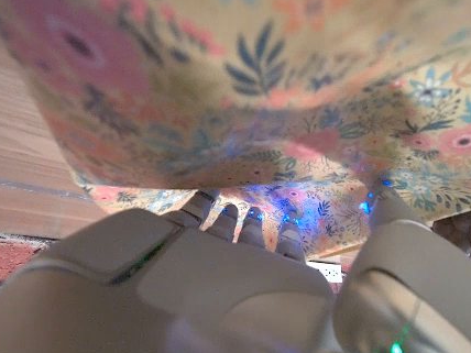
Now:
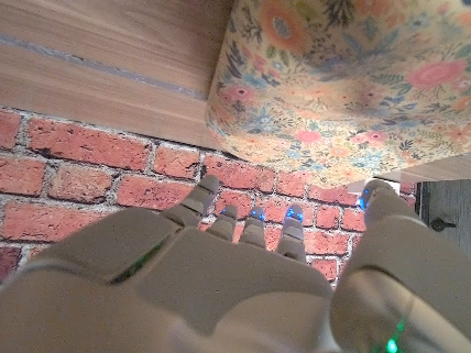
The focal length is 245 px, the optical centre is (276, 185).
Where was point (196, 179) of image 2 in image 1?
hidden
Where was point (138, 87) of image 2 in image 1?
[7, 192]
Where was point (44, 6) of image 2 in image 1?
out of view
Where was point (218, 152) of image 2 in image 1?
hidden
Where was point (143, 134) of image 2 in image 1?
[34, 236]
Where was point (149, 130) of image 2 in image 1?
[42, 231]
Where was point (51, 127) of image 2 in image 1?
out of view
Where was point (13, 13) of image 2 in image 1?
out of view
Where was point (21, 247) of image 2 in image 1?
out of view
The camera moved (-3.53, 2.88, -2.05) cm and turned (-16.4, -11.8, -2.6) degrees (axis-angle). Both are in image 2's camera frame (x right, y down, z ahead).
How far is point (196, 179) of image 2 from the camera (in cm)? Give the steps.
In image 1: hidden, so can't triangulate
Depth by eye ≈ 53.5 cm
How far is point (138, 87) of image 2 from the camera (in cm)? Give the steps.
In image 1: (7, 192)
Lens distortion: small, but non-square pixels can throw off triangulation
Depth by eye ≈ 27.5 cm
